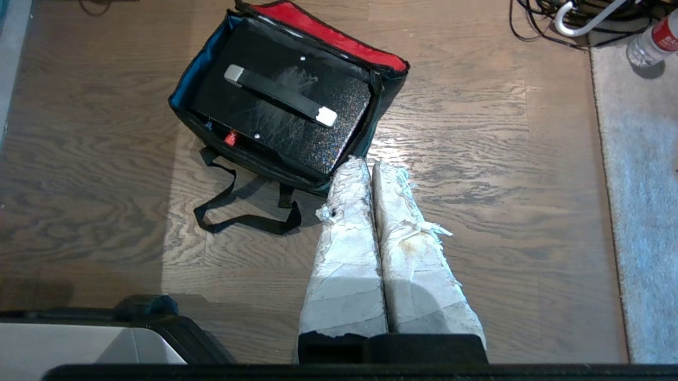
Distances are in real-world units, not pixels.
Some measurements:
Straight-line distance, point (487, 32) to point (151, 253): 0.771 meters.
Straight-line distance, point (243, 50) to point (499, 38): 0.498 meters.
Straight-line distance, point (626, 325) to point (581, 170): 0.282 meters.
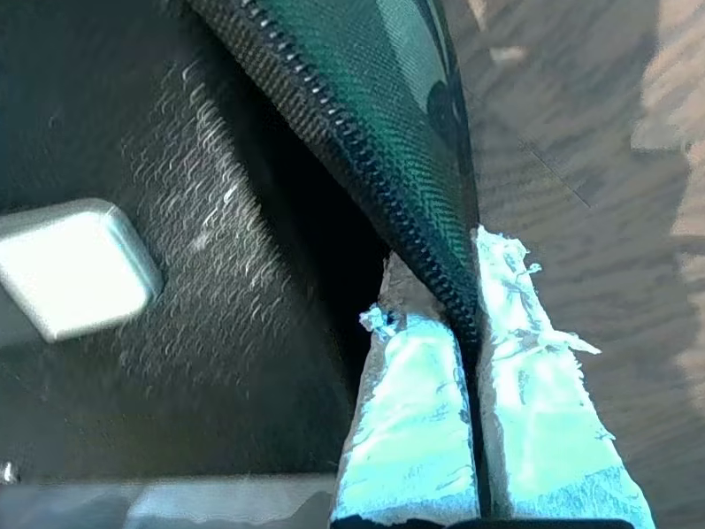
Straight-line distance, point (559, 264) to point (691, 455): 0.150 meters.
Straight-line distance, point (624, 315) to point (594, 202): 0.061 meters.
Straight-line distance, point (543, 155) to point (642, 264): 0.066 meters.
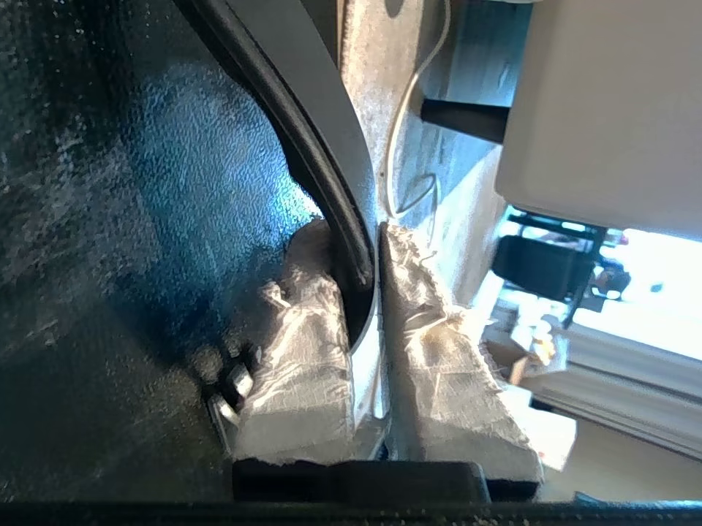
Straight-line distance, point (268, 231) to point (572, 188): 0.375 meters.
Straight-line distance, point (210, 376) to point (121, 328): 0.112 meters.
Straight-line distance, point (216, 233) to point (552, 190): 0.418 meters.
